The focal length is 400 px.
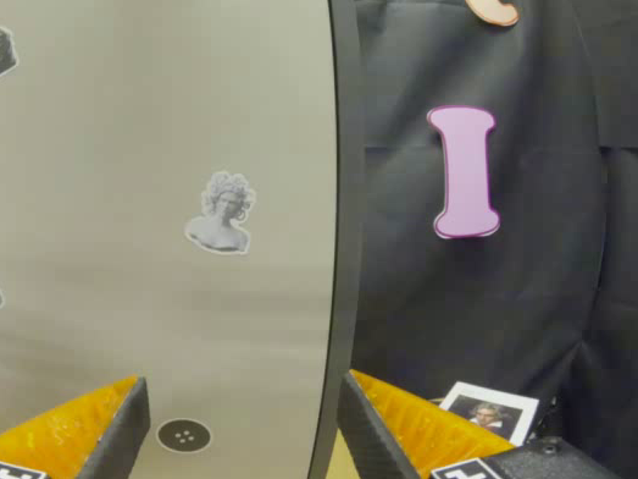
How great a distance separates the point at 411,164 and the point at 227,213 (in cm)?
59.8

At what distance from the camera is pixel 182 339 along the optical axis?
0.773 ft

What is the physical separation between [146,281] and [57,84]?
15.4cm

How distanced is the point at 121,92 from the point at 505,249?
2.667ft

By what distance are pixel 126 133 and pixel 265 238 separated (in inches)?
4.32

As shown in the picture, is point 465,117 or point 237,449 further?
point 465,117

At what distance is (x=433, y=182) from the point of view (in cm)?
75.9

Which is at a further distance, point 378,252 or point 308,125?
point 378,252

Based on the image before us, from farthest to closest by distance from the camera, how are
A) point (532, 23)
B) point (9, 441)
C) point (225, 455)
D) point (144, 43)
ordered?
point (532, 23) → point (225, 455) → point (144, 43) → point (9, 441)

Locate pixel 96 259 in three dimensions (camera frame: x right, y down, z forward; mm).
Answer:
(-136, 15, 214)

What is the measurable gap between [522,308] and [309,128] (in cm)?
82.5

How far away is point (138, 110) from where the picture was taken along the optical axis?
0.653 ft

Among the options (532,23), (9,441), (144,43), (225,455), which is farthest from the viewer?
(532,23)

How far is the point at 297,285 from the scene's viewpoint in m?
0.242

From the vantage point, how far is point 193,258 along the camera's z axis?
0.740ft

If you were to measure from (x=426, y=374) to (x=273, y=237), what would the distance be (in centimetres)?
75.8

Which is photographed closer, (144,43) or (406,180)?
(144,43)

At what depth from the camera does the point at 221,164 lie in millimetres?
216

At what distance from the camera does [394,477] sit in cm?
8.5

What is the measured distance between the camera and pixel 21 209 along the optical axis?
19.8 centimetres

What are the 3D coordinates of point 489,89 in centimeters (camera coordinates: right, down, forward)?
(38.5, -35.2, 73.5)

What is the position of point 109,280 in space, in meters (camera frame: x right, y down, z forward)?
(-0.130, 0.030, 0.219)

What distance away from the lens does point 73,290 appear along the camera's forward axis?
0.216 m
